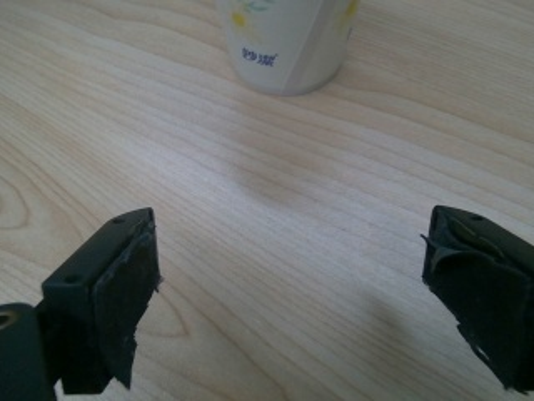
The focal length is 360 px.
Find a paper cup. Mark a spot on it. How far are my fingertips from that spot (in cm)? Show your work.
Where the fingertips would meet: at (288, 221), depth ≈ 11.2 cm
Paper cup: at (286, 42), depth ≈ 13.9 cm
Forward = object depth − fingertip depth = 13.9 − 11.2 = 2.7 cm
Right of the fingertips ≈ 0.1 cm
Down from the fingertips ≈ -6.7 cm
Straight-line distance = √(forward² + right² + down²) = √(2.7² + 0.1² + (-6.7)²) = 7.2 cm
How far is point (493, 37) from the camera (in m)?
0.18
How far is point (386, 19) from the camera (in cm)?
18.7
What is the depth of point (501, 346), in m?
0.07
